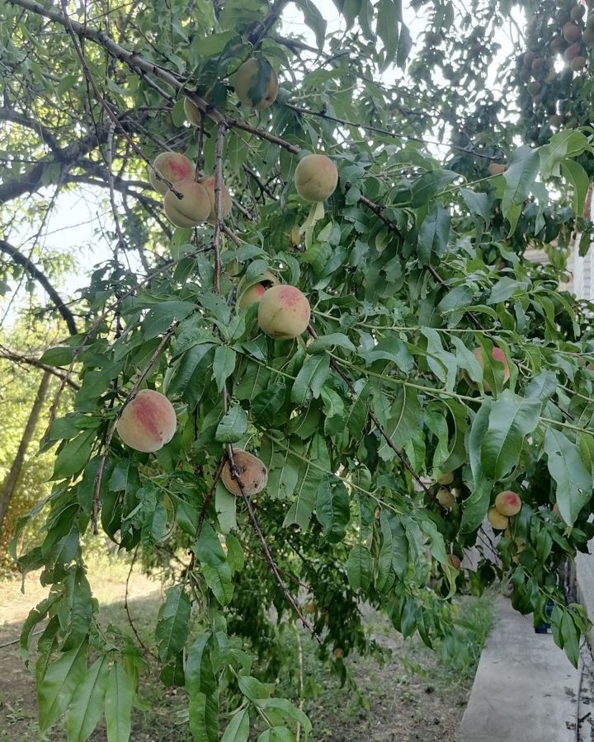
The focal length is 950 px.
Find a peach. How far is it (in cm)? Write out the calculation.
Pixel: (147, 421)
Endpoints: (134, 448), (161, 394)
Size in the image = √((161 - 134)² + (448 - 394)²) = 60 px
Real size ≈ 6.8 cm
Depth = focal length · real size / size in the image = 950 · 6.8 / 60 = 107.7 cm
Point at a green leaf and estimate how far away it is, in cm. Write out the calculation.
Pixel: (60, 685)
Endpoints: (40, 728), (83, 641)
Size in the image = √((83 - 40)² + (728 - 641)²) = 97 px
Real size ≈ 9.8 cm
Depth = focal length · real size / size in the image = 950 · 9.8 / 97 = 96.0 cm
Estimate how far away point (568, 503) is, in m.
0.92
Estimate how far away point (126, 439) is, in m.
1.06
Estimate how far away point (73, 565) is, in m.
1.06
